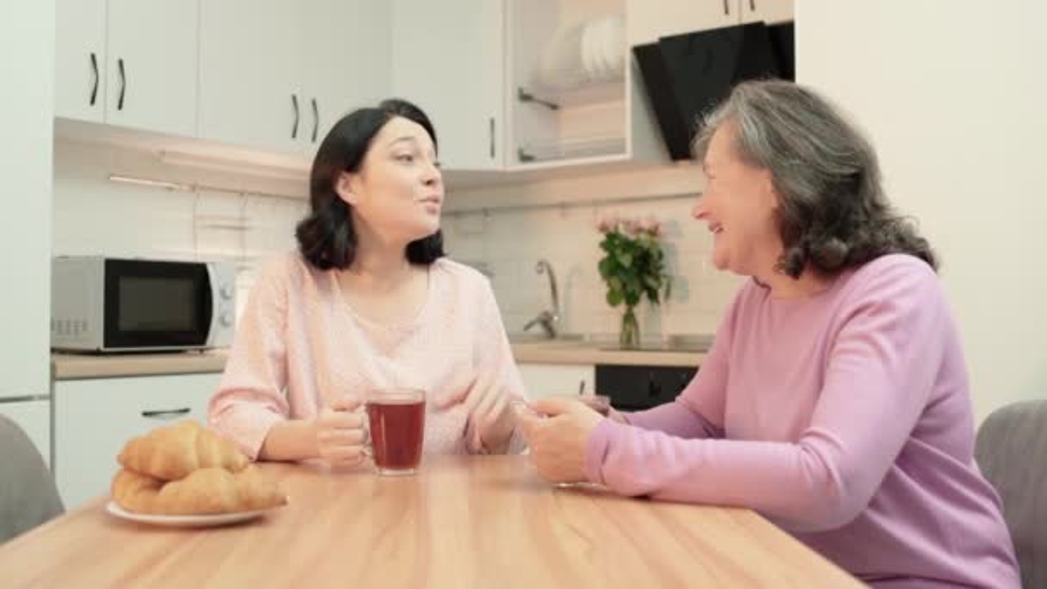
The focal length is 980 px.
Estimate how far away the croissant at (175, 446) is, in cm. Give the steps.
Edges: (118, 463), (238, 447)
Physical span ≈ 12.5 cm
Apparent span = √((238 - 118)² + (463 - 447)²) = 121 px
Distance from the camera = focal length · physical span / apparent span = 980 · 12.5 / 121 = 101.2 cm
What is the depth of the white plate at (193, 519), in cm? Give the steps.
Edges: (104, 507), (260, 517)
Physical span ≈ 15.5 cm
Apparent span = √((260 - 104)² + (517 - 507)²) = 156 px
Distance from the camera = focal length · physical span / apparent span = 980 · 15.5 / 156 = 97.4 cm
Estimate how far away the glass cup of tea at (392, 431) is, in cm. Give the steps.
Edges: (394, 389), (394, 474)
Physical span ≈ 11.0 cm
Apparent span = 474 - 389 = 85 px
Distance from the camera = focal length · physical span / apparent span = 980 · 11.0 / 85 = 126.8 cm
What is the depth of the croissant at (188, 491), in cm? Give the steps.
Edges: (110, 496), (285, 492)
Physical span ≈ 17.5 cm
Apparent span = √((285 - 110)² + (496 - 492)²) = 175 px
Distance from the camera = focal length · physical span / apparent span = 980 · 17.5 / 175 = 98.0 cm
